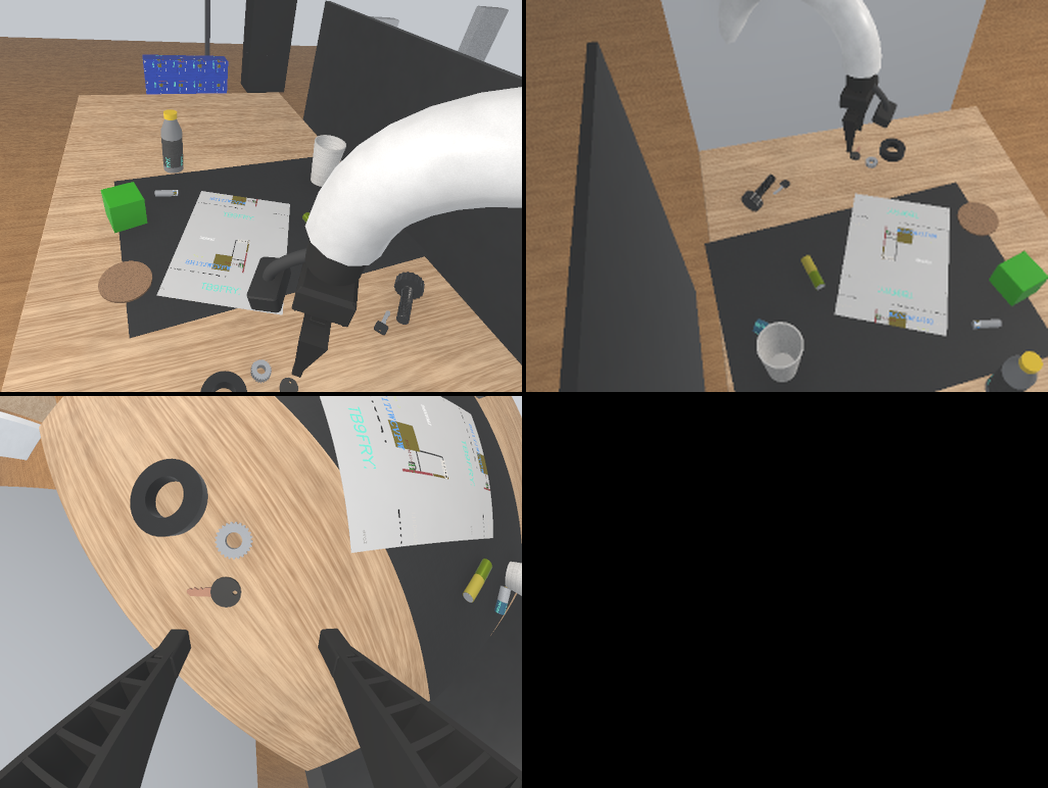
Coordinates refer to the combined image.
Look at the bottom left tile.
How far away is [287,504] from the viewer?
0.500ft

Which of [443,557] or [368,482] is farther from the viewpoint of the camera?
[443,557]

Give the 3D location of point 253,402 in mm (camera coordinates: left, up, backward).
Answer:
(7, 162, -123)

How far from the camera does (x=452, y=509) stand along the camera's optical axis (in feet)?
0.505

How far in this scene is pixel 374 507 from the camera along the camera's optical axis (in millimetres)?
154

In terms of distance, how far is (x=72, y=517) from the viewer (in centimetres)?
13.8

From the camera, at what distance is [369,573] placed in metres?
0.172

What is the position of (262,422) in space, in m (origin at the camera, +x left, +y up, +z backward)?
(-0.002, 0.140, -0.130)

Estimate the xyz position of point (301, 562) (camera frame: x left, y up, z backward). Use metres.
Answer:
(-0.033, 0.024, -0.167)

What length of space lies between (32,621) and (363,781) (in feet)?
2.147

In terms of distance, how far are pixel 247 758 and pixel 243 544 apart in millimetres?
455

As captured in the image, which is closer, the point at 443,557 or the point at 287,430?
the point at 287,430

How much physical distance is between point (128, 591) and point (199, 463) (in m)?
0.131

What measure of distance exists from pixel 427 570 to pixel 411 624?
0.217 ft

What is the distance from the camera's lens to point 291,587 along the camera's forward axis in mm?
172

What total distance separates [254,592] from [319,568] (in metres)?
0.059

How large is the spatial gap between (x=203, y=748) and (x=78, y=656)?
255mm

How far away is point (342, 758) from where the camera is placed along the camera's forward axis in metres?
0.363

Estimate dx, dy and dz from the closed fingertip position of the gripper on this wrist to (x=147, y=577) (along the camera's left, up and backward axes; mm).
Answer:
(98, 36, -65)

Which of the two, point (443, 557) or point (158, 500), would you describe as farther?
point (443, 557)

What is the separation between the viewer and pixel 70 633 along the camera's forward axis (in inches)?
7.41

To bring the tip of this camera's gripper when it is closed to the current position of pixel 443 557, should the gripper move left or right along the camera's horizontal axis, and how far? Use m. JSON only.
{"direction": "right", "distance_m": 0.219}

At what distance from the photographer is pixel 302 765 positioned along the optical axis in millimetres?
271

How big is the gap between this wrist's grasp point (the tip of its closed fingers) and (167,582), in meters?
0.108
